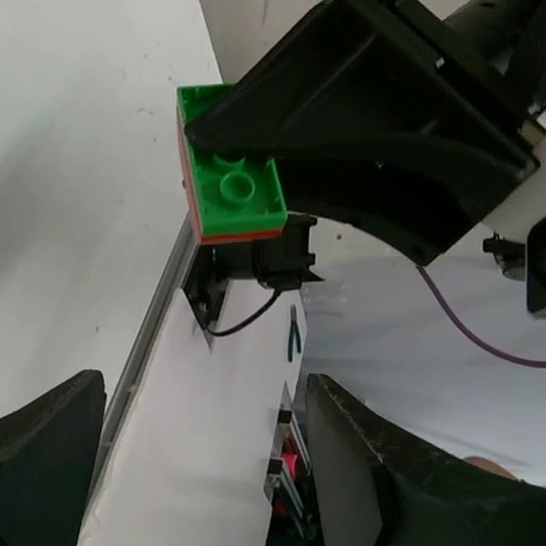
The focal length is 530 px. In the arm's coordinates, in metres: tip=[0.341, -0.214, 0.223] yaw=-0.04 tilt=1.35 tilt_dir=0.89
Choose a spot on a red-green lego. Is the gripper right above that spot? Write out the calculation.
Red-green lego: pixel (236, 192)
Spot straight below the gripper: left of the picture
Error right in the picture ≈ 0.046 m
Error up in the picture ≈ 0.067 m
Picture right, in the arm's axes = (cos(yaw), sin(yaw)) = (cos(-0.04), sin(-0.04)) = (0.999, -0.040)
Picture up, in the arm's axes = (-sin(yaw), cos(yaw)) = (0.040, 0.999)
Move = error right × picture right + error up × picture up = 0.046 × (0.999, -0.040) + 0.067 × (0.040, 0.999) = (0.049, 0.065) m
New position = tip + move = (0.341, -0.214) + (0.049, 0.065) = (0.390, -0.149) m
Length of the move = √(0.049² + 0.065²) = 0.081 m
Lined up (within 0.02 m)? 0.081 ≥ 0.02, so no
